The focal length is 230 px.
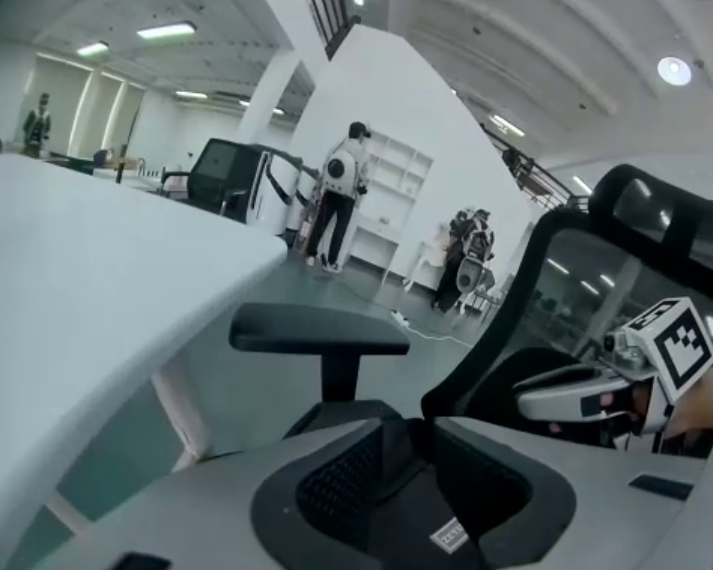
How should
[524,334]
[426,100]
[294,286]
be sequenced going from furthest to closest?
[426,100], [294,286], [524,334]

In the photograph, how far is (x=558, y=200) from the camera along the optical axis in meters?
4.10

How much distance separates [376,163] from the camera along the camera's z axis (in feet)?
9.69

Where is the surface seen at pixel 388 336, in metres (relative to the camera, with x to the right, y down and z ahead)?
(0.046, 0.074, 0.322)

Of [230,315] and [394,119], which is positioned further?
[394,119]

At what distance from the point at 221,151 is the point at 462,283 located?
2688 mm

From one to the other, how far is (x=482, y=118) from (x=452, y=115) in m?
4.70

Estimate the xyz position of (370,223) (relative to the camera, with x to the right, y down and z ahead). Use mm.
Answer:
(168, -793, 2903)

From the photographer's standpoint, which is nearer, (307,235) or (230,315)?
(230,315)

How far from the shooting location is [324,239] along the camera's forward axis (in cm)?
278.5

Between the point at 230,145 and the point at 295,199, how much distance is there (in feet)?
3.60

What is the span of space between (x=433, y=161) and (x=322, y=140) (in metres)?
1.55

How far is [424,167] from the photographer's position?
2.90 m

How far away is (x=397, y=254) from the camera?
10.667ft

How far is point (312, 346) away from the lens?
0.26 m

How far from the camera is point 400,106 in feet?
8.93

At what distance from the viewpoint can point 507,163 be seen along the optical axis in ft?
13.30
